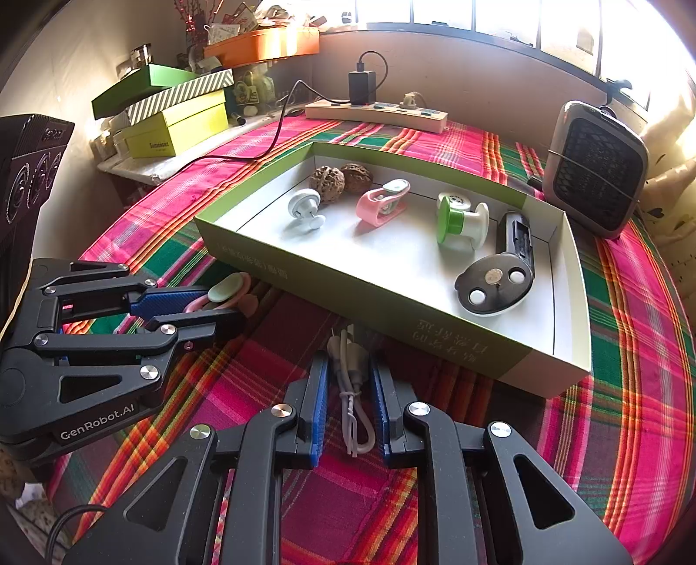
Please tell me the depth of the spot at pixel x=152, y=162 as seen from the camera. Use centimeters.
37.5 cm
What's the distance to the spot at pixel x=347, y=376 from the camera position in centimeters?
11.0 cm
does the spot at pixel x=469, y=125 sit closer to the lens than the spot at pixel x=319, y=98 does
yes
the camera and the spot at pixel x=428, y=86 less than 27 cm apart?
no
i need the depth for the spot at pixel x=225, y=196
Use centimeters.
16.8 cm
